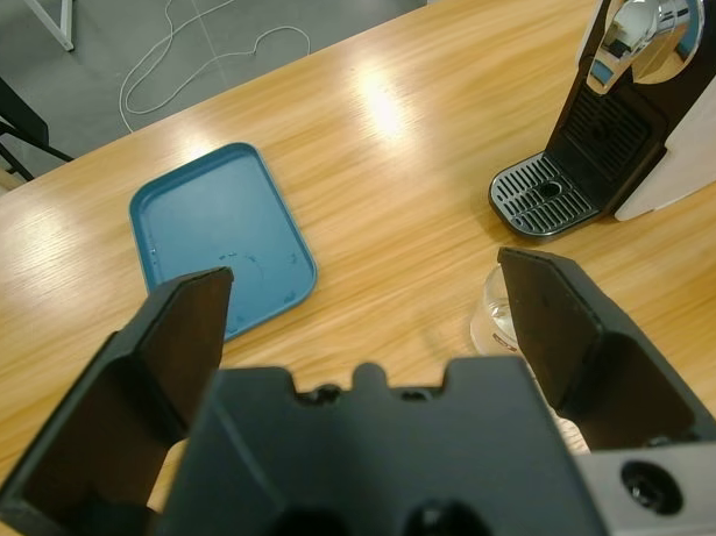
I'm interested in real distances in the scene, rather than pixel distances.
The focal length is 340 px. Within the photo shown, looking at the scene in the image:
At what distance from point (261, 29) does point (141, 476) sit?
2.231 meters

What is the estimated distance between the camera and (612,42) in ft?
0.688

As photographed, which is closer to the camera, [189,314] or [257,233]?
[189,314]

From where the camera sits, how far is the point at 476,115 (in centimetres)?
41.9

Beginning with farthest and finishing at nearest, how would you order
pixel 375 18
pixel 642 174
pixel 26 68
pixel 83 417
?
pixel 26 68 → pixel 375 18 → pixel 642 174 → pixel 83 417

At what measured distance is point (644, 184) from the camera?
0.278m

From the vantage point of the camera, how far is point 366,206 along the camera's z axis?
0.388 metres

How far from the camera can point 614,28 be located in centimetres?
20.6

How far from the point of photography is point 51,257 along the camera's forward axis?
42.2cm

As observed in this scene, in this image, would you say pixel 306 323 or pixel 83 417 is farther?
pixel 306 323

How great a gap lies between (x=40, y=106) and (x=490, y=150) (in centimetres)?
252.2

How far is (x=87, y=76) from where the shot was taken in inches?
77.06

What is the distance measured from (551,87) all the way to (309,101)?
0.299 metres

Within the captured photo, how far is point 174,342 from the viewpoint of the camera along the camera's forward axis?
3.31 inches

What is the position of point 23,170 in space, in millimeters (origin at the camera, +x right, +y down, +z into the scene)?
(-1093, -319, 1151)

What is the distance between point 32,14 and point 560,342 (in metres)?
3.766

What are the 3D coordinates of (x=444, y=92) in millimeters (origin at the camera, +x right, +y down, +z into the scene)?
(107, -218, 443)

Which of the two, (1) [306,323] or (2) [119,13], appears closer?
(1) [306,323]

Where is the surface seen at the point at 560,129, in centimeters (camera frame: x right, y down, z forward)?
(18.4, -12.5, 31.8)

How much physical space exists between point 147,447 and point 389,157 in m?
0.385

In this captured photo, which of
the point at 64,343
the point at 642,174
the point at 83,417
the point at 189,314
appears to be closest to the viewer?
the point at 83,417

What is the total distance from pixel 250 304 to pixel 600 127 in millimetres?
345

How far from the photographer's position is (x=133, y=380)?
7.3 cm
